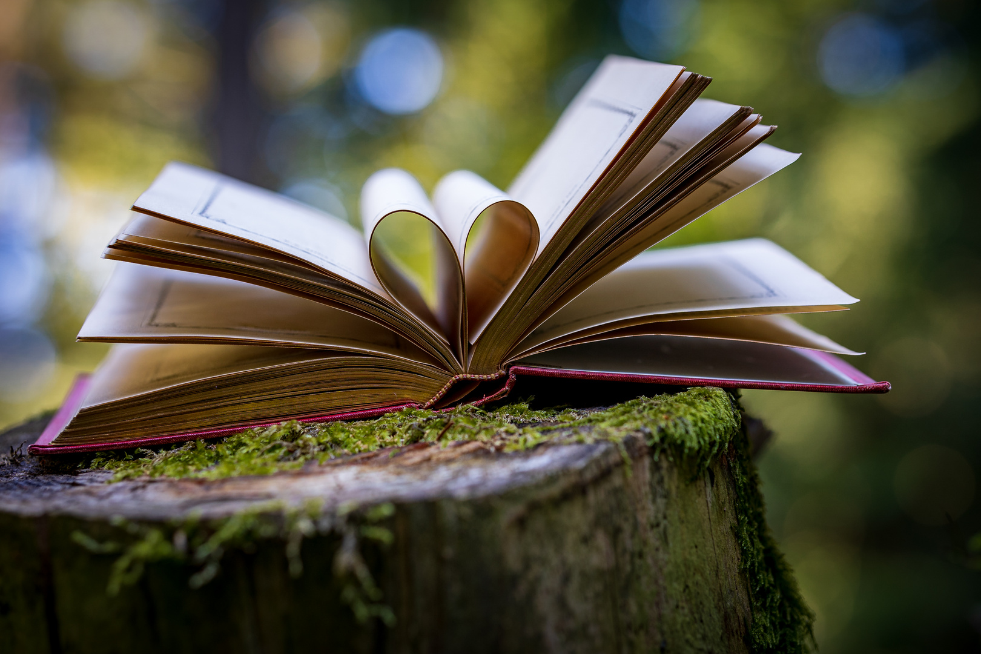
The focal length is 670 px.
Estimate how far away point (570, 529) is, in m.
0.15
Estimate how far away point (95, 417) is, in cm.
19.9
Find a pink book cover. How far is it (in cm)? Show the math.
Position in the image: (487, 395)
Endpoints: (28, 448), (887, 383)
Size in the image = √((887 − 28)² + (448 − 383)²) = 861 px
Physical size ≈ 27.0 cm
Depth = focal length × physical size / size in the image = 670 × 27.0 / 861 = 21.0 cm
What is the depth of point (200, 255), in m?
0.19
